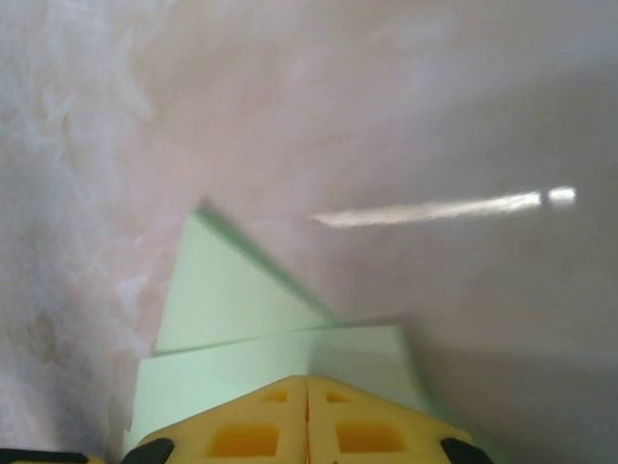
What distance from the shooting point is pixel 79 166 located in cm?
14.2

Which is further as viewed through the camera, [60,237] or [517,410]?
[60,237]

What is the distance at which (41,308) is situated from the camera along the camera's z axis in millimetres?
185

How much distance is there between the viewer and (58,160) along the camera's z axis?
0.151 meters

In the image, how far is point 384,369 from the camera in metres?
0.080

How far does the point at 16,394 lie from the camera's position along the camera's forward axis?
0.231 metres

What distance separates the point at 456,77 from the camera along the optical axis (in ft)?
0.212

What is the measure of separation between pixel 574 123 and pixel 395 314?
0.139 ft

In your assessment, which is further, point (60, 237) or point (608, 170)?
point (60, 237)

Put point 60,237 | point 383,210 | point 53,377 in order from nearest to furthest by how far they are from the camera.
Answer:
point 383,210, point 60,237, point 53,377

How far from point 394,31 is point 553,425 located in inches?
2.72

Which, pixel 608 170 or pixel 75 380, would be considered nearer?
pixel 608 170

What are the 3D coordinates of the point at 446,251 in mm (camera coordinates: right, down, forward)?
(23, 3, 69)

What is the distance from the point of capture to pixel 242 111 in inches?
3.65

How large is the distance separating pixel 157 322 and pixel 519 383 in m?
0.102

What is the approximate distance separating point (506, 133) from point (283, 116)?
0.144 feet

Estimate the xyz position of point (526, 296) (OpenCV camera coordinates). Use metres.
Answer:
(0.034, 0.010, 0.063)

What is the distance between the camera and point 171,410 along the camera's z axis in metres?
0.130

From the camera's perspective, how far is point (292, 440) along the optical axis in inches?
2.47

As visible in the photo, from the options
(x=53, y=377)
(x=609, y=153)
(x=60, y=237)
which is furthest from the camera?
(x=53, y=377)

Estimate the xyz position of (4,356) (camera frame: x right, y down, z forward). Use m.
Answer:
(-0.176, 0.072, 0.232)

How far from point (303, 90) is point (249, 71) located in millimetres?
16

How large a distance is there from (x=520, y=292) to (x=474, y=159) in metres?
0.022
